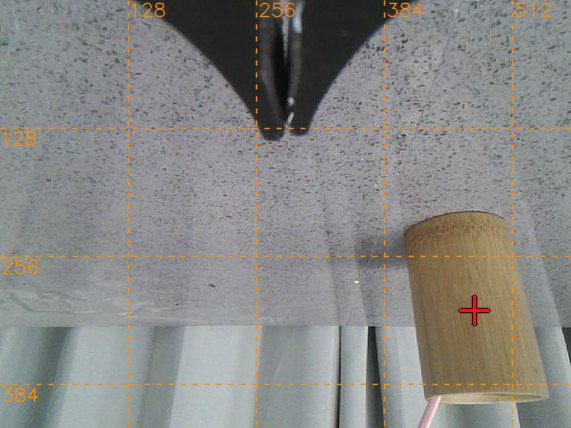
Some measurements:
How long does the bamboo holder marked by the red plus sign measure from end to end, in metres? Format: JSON {"value_m": 0.148}
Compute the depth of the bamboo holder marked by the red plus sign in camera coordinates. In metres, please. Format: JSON {"value_m": 0.296}
